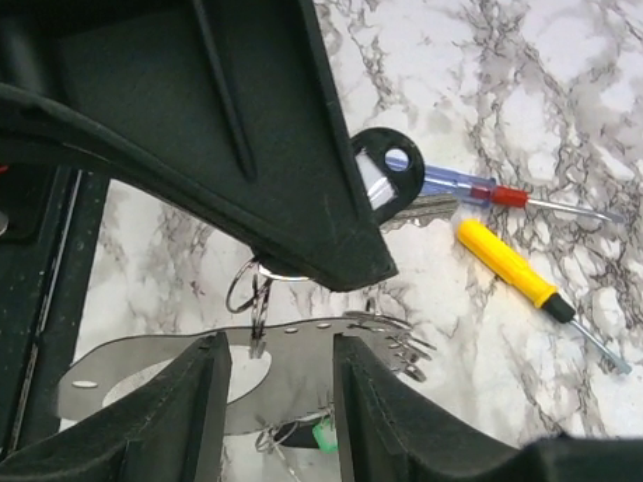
Point <369, 430> closer than point <132, 180>?
1: Yes
2: No
1
Could you estimate how far point <53, 191> is from the camera?
1: 90 millimeters
2: 194 millimeters
3: 419 millimeters
4: 907 millimeters
3
Depth of point <343, 34> from the viewer?
1: 551 millimeters
2: 831 millimeters
1
